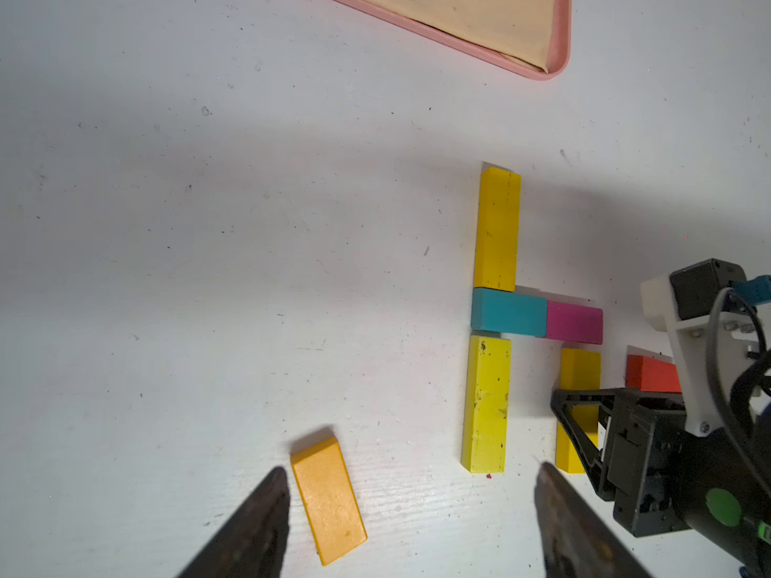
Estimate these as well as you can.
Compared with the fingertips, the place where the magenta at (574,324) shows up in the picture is higher.
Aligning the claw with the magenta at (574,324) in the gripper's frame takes 135 mm to the right and 71 mm down.
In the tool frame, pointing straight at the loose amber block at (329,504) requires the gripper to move down.
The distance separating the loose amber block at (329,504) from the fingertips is 145 mm.
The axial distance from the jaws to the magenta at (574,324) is 178 mm.
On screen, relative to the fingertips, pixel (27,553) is lower.
